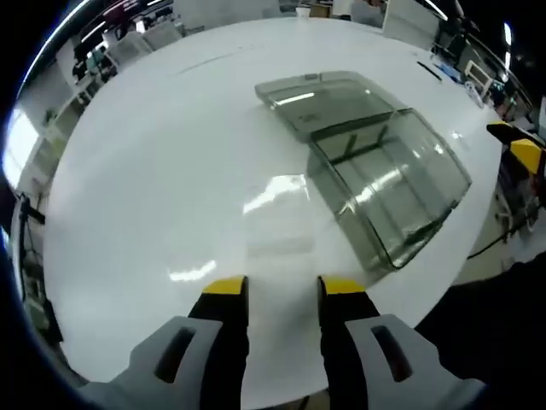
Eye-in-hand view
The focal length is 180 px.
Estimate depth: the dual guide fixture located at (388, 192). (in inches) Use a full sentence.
The camera depth at the dual guide fixture located at (388, 192) is 6.5 in.

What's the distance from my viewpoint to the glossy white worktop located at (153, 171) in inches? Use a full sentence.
The glossy white worktop located at (153, 171) sits 7.2 in from the camera.

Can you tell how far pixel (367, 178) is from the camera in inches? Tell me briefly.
The camera sees pixel (367, 178) at a depth of 6.7 in.

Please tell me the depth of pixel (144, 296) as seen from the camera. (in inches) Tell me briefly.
Pixel (144, 296) appears at a camera distance of 4.8 in.

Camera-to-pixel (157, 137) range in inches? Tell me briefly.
The camera is separated from pixel (157, 137) by 8.2 in.

